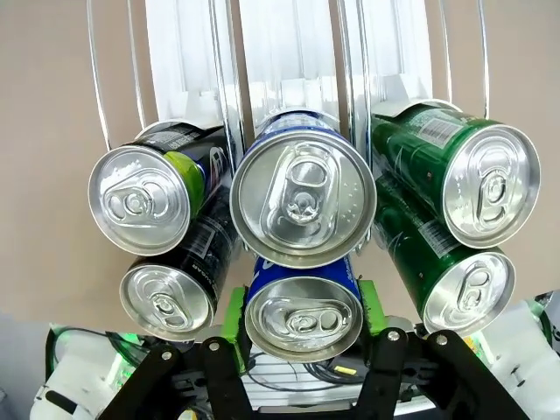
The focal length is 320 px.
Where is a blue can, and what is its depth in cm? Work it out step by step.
Pixel: (304, 314)
Edges: (246, 310), (361, 308)
Size in pixels = √((361 − 246)² + (310 − 308)²) = 115 px
Actual size ≈ 4.6 cm
Distance = focal length × actual size / size in pixels = 320 × 4.6 / 115 = 12.8 cm
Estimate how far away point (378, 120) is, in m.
0.205
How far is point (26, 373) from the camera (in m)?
1.958
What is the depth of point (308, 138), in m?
0.102
